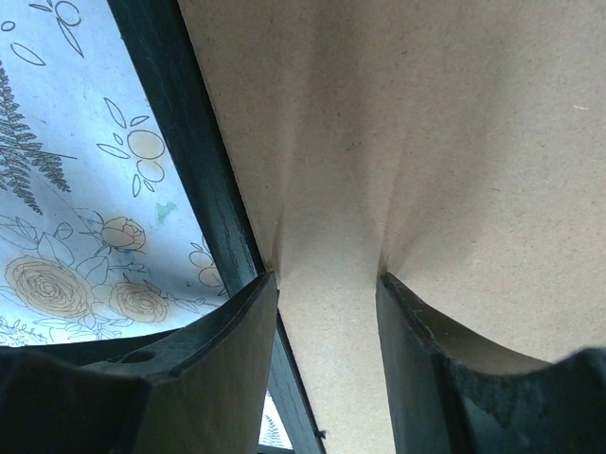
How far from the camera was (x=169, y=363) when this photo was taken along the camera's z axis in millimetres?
71

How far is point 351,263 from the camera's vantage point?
5.77 inches

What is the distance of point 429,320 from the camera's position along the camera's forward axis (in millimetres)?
95

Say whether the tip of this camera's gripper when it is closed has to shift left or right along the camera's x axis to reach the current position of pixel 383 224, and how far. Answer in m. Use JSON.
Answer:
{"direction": "right", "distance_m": 0.018}

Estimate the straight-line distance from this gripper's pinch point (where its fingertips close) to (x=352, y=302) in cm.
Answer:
1.7

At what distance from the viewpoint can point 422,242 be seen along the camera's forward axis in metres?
0.138

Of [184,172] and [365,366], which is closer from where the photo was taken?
[184,172]

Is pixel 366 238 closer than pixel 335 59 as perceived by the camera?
No

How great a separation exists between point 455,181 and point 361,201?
30mm

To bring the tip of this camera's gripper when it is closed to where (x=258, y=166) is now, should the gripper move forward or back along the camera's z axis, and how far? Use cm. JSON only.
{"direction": "back", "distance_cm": 2.0}

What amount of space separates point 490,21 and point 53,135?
140mm

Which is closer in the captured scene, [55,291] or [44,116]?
[44,116]

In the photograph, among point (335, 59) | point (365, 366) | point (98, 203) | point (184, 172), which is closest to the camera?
point (335, 59)

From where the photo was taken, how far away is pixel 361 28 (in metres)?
0.101

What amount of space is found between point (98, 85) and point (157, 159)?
28mm

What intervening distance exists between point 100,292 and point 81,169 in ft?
0.212

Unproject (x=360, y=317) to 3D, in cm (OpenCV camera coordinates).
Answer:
(2.3, 3.6, 16.3)

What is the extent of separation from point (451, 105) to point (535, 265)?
67 millimetres

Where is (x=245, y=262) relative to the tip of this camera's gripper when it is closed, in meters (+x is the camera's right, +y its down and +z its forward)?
(-0.029, -0.007, -0.001)

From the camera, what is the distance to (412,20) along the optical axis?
99mm

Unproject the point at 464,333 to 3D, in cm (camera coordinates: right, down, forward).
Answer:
(3.5, 2.3, 8.7)

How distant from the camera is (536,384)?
0.129 ft

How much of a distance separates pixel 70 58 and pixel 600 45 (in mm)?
147

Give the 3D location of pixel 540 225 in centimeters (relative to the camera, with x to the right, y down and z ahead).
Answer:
(7.7, 0.0, 12.7)

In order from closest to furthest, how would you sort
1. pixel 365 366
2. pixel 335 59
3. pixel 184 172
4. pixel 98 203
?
1. pixel 335 59
2. pixel 184 172
3. pixel 98 203
4. pixel 365 366

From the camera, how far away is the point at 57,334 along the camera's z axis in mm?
213

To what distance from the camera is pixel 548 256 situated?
134 millimetres
